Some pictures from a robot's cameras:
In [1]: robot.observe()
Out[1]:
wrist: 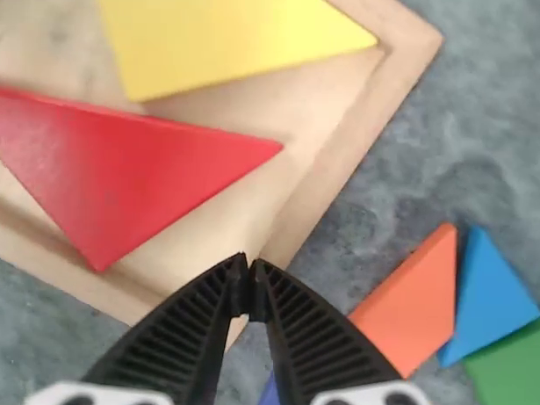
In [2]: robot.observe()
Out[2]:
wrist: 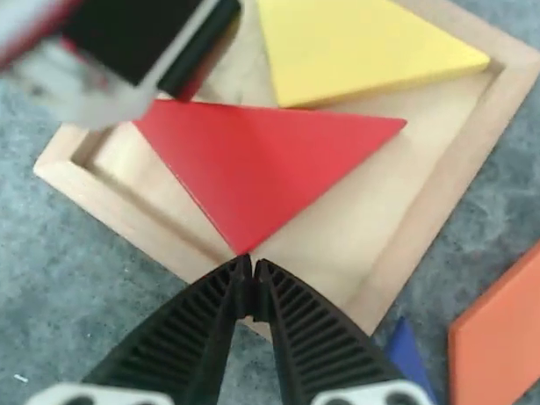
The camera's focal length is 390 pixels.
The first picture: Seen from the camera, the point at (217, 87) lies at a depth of 4 inches.
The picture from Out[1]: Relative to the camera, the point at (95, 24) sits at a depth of 4 inches.
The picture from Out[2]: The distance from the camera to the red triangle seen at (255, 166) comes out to 5 inches.
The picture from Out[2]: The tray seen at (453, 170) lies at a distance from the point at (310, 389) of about 3 inches.
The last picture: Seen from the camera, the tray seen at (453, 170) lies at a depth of 5 inches.
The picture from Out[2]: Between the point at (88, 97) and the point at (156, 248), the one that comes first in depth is the point at (88, 97).
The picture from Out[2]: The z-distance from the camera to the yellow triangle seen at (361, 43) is 5 inches.
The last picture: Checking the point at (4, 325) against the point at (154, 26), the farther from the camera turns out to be the point at (4, 325).
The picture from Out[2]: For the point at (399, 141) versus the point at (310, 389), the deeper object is the point at (399, 141).
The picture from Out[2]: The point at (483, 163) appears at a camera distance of 5 inches.
